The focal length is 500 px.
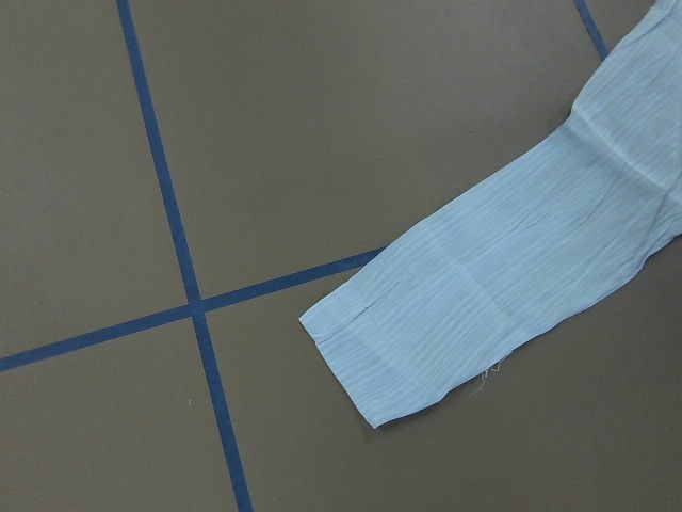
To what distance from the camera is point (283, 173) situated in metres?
0.406

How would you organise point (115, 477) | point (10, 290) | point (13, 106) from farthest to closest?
1. point (13, 106)
2. point (10, 290)
3. point (115, 477)

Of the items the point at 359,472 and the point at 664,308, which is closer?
the point at 359,472

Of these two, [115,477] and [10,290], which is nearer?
[115,477]

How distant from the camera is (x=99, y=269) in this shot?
15.08 inches

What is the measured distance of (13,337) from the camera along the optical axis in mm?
370

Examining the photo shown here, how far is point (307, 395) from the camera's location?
0.368 m

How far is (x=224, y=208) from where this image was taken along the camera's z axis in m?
0.397

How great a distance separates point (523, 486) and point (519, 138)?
275mm

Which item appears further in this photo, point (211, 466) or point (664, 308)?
point (664, 308)

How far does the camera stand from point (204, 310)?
0.379 metres

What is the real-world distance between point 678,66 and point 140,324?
20.01 inches

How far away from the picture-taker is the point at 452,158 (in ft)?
1.358

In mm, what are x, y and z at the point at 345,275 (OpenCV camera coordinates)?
(3, 13, 389)

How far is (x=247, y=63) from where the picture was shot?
427mm

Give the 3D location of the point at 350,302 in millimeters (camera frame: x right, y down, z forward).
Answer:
(7, 34, 383)

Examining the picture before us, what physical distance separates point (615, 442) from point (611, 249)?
0.487ft

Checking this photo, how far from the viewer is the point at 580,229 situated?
402 mm

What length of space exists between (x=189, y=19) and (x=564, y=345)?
1.362ft

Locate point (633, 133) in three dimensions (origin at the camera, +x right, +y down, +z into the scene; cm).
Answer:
(25.0, -10.7, 42.3)

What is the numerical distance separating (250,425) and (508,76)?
0.359m

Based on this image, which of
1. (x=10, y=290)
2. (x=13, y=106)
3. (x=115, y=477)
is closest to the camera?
(x=115, y=477)

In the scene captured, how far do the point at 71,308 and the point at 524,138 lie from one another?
1.276 ft
